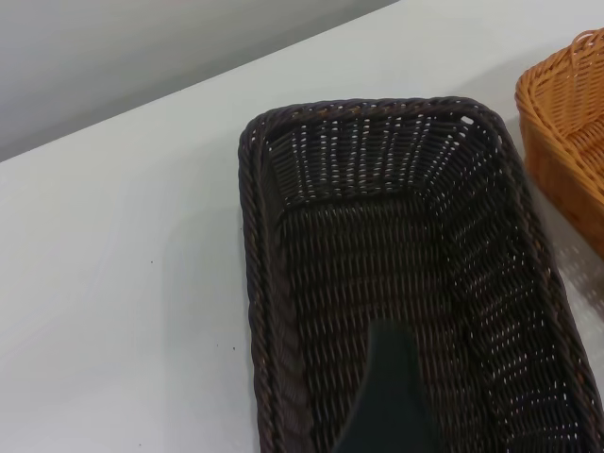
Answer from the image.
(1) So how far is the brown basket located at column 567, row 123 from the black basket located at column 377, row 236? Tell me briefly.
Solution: Around 20.8 cm.
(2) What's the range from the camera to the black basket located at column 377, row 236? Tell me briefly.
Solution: Around 49.9 cm.
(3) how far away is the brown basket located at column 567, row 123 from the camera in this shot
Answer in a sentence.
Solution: I'd say 53.4 cm.
